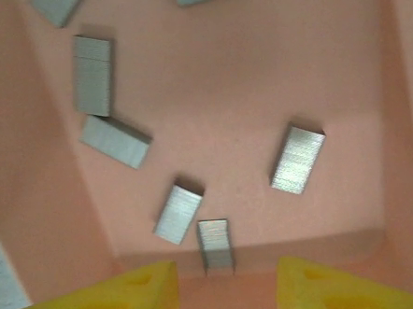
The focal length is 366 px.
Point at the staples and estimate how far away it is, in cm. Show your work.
Location: (215, 243)
Opposite edges: (200, 247), (229, 243)
Size in pixels = sqrt((229 - 200)^2 + (247 - 243)^2) = 29 px
True size: about 1.2 cm
Distance = focal length * true size / size in pixels = 366 * 1.2 / 29 = 15.1 cm
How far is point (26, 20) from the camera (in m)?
0.123
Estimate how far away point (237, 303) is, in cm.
14.7
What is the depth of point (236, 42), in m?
0.121
